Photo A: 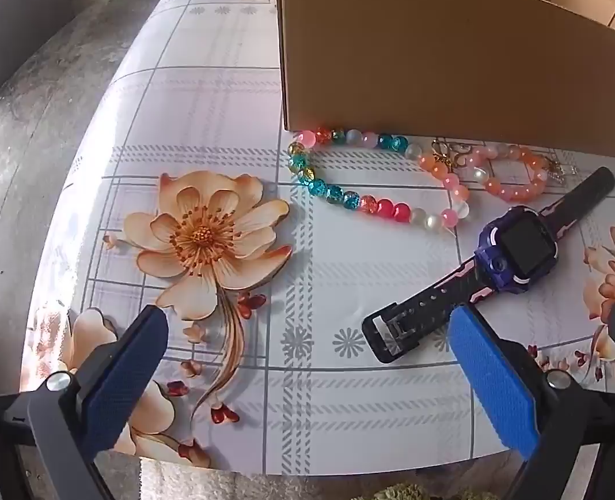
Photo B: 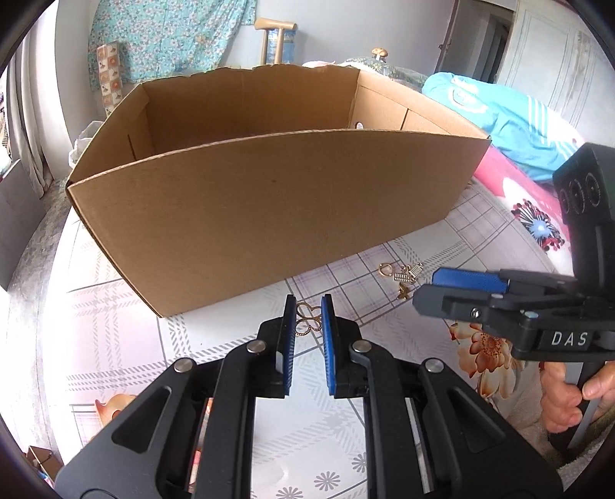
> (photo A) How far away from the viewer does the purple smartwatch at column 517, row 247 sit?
Around 16.4 cm
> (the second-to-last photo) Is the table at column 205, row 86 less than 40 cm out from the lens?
Yes
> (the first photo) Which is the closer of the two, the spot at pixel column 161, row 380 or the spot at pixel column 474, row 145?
The spot at pixel column 161, row 380
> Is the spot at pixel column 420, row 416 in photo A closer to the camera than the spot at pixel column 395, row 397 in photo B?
No
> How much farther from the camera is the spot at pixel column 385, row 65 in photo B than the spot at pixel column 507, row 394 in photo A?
54.8 cm
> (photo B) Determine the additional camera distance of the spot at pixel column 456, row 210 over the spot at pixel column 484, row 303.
Around 16.5 cm
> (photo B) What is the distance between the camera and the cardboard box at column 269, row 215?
Around 10.8 cm
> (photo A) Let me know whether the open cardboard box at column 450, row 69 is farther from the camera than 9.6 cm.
Yes
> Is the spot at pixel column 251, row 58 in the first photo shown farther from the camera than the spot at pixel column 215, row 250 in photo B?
Yes
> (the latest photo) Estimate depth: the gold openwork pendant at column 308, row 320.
Around 15.1 cm
